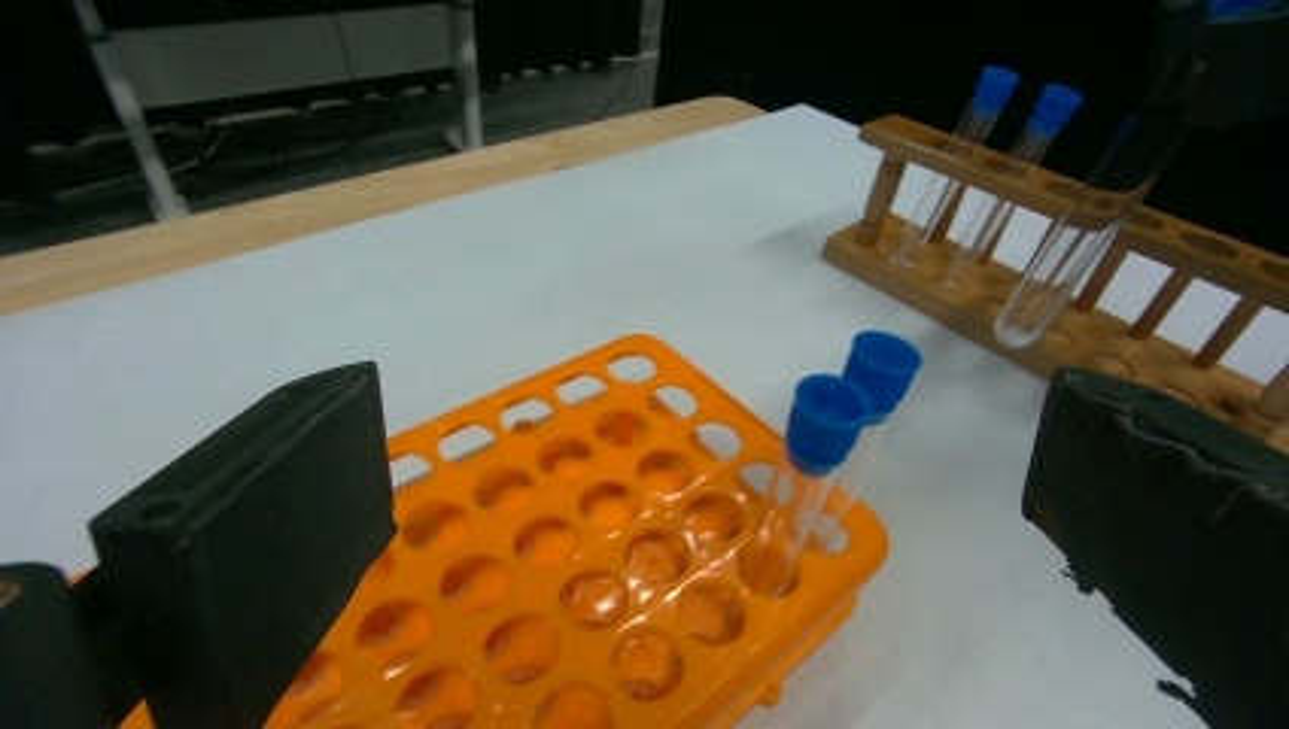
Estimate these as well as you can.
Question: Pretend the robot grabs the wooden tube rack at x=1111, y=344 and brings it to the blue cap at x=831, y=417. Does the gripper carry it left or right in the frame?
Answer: left

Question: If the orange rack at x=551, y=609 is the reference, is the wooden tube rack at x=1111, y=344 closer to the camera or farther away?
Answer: farther

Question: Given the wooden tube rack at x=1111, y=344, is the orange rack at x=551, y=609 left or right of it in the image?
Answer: left

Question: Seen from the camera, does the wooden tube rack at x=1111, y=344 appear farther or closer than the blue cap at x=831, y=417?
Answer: farther

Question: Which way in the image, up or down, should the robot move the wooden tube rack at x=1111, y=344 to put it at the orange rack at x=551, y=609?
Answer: down

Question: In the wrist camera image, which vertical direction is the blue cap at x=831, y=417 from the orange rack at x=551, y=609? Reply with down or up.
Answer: up

